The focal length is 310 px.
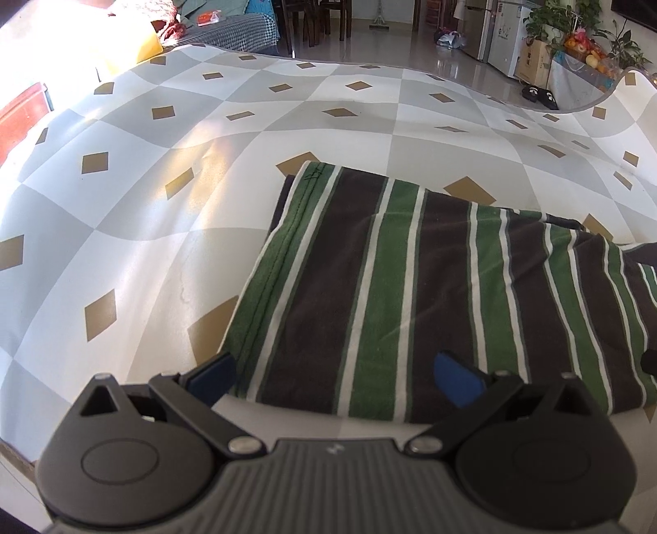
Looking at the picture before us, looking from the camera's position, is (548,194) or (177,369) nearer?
(177,369)

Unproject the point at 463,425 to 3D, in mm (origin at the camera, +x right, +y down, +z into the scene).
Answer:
(31, 35, 65)

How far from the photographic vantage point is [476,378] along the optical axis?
100 mm

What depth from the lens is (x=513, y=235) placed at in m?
0.226

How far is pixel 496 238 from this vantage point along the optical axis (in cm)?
22.6

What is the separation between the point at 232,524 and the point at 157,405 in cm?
5.7

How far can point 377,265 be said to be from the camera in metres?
0.211

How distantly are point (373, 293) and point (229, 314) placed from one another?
0.314 feet

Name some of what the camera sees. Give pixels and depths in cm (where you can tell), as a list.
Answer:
- fridge (480, 29)
- cloth (383, 294): 19.6 cm
- sofa (230, 29)
- striped garment (410, 283): 20.1 cm

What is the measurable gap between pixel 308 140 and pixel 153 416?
32.9 cm

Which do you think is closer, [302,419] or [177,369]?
[302,419]

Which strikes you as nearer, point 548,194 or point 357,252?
point 357,252

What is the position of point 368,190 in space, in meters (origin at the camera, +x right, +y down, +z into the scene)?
(0.028, -0.080, 0.254)

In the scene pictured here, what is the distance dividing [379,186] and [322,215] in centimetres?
6.1

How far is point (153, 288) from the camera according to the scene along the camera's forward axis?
0.764 ft

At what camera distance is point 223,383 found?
123 mm

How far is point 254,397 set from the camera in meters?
0.152

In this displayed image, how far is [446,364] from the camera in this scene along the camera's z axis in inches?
5.02
